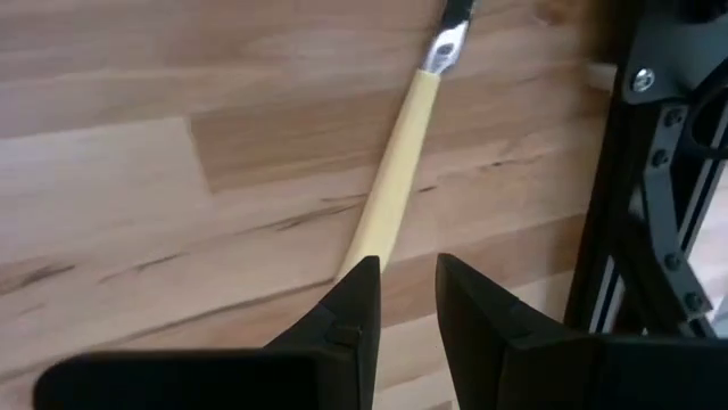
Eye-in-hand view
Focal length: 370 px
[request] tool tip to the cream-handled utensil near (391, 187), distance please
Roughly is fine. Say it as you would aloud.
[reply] Sixty millimetres.
